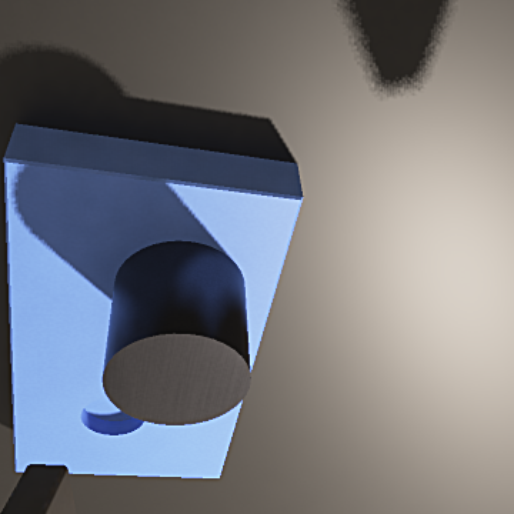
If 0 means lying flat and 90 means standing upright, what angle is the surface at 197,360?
0°
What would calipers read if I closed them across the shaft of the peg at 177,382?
3 centimeters
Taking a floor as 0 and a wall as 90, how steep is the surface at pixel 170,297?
90°
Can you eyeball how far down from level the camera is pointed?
48°
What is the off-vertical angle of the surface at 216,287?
0°
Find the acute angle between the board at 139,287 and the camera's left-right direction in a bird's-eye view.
79°
